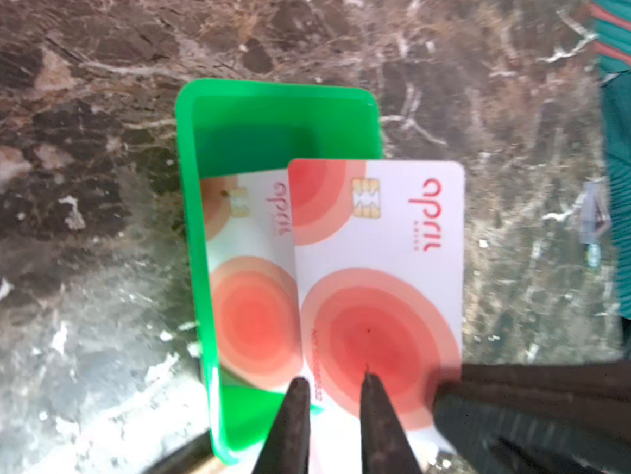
In this image, is the white credit card at (380,276) less than 3 in from the tips of the fingers?

yes

